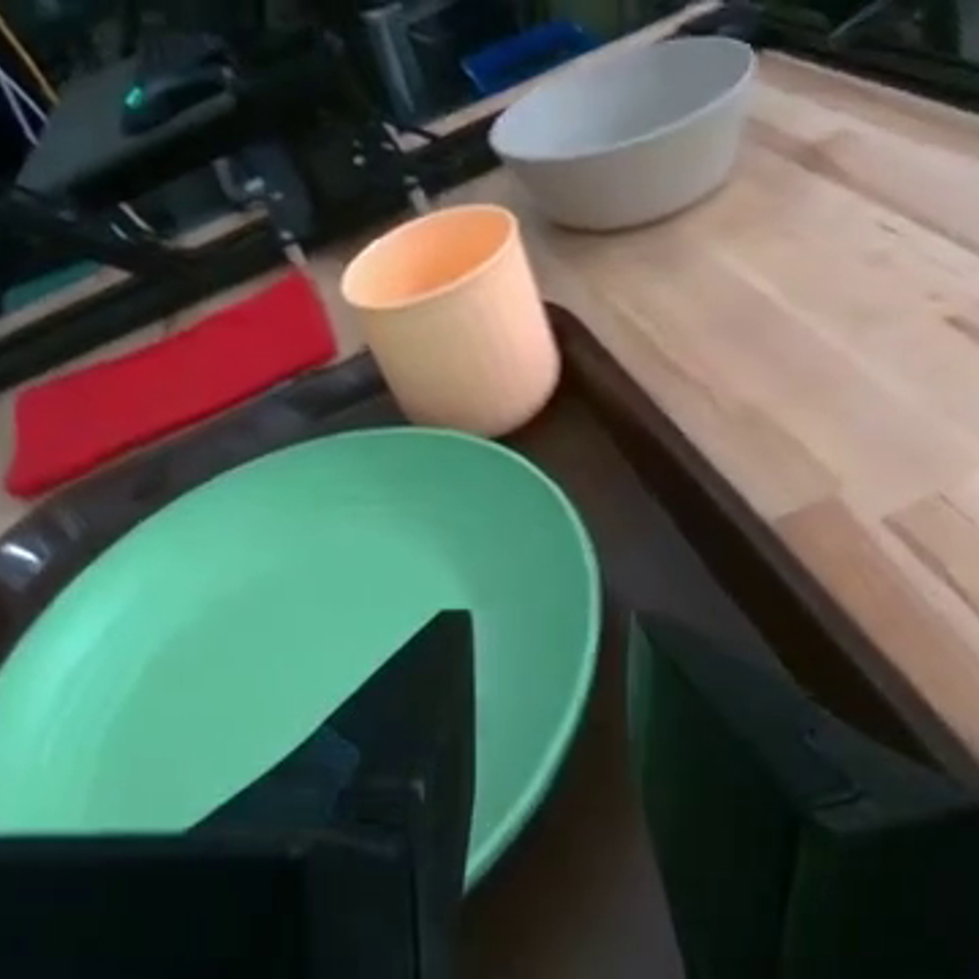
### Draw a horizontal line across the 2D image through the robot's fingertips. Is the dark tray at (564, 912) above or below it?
Below.

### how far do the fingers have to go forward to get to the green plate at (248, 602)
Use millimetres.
260 mm.

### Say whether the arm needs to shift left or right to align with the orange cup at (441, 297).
Left.

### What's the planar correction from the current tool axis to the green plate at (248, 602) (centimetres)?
10.8 cm to the left, 13.2 cm down.

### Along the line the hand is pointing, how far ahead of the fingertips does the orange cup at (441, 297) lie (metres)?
0.282 m.

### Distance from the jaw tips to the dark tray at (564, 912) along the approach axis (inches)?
3.9 in.

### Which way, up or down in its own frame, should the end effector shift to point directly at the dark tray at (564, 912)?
Down.

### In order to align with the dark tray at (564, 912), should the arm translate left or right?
Right.

